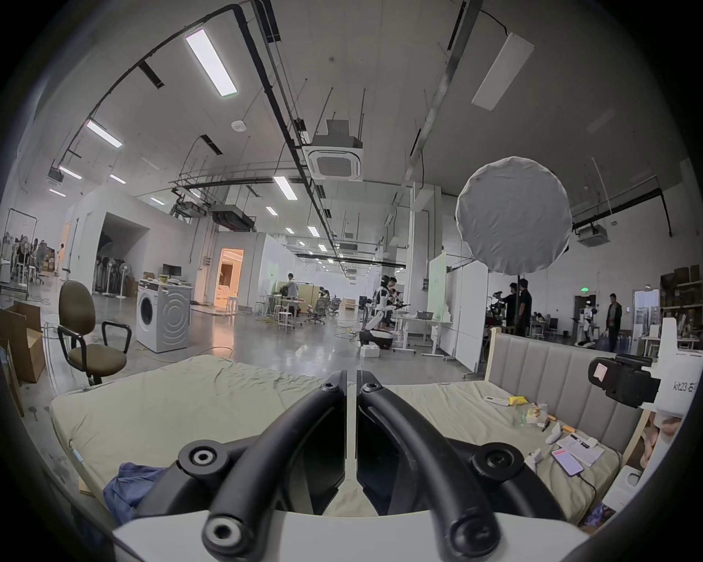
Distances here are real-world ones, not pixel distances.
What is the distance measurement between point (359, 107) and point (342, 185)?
3645mm

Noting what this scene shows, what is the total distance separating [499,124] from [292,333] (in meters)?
7.26

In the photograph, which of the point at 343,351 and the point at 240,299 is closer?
the point at 343,351

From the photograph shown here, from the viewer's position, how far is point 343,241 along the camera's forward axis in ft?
27.52

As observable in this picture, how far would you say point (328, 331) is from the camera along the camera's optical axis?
564.0 centimetres

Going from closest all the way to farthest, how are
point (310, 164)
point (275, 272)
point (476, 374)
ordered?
point (476, 374) < point (310, 164) < point (275, 272)

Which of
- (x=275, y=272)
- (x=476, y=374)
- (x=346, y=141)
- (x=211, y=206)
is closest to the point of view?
(x=476, y=374)

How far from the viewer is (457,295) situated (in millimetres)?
3674

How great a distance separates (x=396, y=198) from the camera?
7113 millimetres

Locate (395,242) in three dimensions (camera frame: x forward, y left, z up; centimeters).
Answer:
(787.4, -170.4, 154.8)

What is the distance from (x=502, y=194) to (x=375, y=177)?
248.07 inches

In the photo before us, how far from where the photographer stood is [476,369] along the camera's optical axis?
2504 millimetres

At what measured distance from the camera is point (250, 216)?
726.3cm

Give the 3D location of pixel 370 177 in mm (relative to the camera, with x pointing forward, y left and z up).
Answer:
(6571, -630, 3595)

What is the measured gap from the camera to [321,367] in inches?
108.82

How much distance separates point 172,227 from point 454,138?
913.8 cm

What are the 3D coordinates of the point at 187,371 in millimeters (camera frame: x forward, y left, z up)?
(808, 866, -475)

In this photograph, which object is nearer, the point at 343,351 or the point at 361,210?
the point at 343,351

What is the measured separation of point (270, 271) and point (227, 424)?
291.89 inches

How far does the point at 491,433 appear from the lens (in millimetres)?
563

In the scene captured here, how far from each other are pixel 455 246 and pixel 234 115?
7719 mm

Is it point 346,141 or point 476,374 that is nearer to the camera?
point 476,374

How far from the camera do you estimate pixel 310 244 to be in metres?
8.07
